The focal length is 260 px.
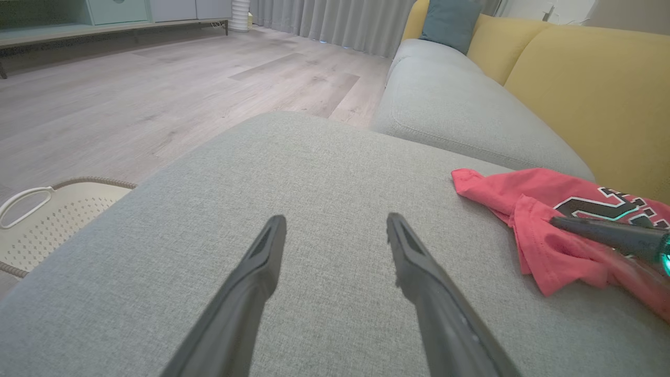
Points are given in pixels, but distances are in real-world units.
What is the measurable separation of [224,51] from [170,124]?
4.655 ft

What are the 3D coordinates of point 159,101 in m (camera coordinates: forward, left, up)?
(1.196, 0.840, 0.474)

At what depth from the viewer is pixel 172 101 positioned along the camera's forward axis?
3.984ft

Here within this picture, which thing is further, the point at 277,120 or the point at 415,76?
the point at 415,76

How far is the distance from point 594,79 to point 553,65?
286 mm

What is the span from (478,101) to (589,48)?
47.0cm

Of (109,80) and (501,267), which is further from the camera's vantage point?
(109,80)

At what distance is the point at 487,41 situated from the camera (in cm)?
184.9

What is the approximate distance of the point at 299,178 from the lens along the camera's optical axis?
0.297m

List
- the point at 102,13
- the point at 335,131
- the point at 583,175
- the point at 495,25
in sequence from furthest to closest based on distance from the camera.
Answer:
the point at 495,25 → the point at 102,13 → the point at 583,175 → the point at 335,131

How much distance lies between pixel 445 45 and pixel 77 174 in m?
2.657

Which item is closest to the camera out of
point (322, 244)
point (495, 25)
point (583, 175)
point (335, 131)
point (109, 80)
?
point (322, 244)

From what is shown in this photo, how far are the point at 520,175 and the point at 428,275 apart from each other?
312 millimetres

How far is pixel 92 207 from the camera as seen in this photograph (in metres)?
0.551

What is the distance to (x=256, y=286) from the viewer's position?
2.92 inches

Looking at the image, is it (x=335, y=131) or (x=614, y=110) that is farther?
(x=614, y=110)

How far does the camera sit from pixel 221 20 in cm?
242.6

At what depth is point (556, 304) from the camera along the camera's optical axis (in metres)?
0.215

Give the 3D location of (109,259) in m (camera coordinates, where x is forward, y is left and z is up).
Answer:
(0.195, 0.178, -0.047)

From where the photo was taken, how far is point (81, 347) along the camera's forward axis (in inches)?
5.92

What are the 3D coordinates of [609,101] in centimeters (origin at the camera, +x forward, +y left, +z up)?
(66.8, -76.4, 27.5)

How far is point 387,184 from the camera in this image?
0.312 m

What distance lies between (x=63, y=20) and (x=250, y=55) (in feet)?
3.878
